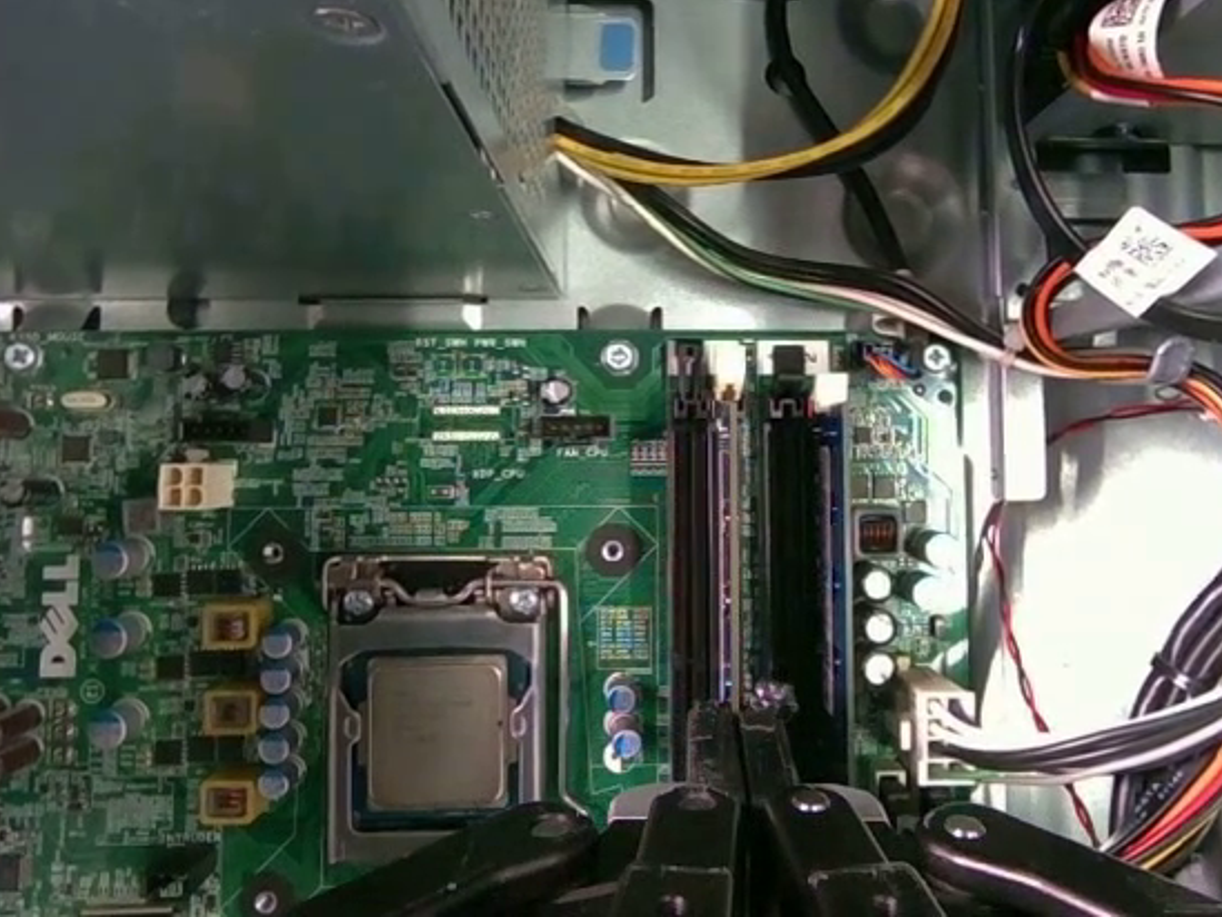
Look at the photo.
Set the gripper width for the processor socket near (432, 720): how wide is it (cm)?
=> Roughly 3.1 cm
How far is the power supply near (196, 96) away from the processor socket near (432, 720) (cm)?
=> Roughly 14.2 cm
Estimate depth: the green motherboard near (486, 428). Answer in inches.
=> Roughly 7.8 in
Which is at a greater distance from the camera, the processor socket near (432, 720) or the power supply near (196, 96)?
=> The processor socket
